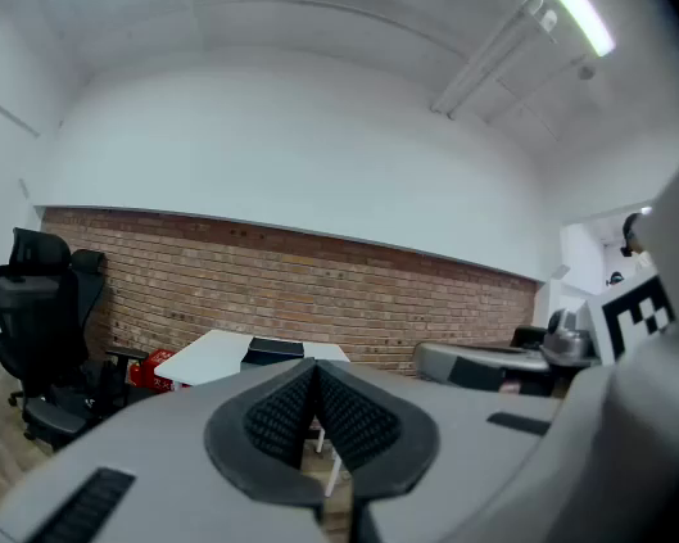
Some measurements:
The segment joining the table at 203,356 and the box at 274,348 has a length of 306 millimetres.
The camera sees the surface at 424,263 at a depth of 1445 millimetres.
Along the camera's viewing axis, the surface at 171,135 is 842 millimetres out.
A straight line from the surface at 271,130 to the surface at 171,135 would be 717 millimetres long.
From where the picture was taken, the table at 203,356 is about 656 millimetres away.
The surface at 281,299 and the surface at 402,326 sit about 863 millimetres from each other.
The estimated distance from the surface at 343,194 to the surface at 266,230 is 531 millimetres.
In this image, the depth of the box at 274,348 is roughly 782 millimetres.
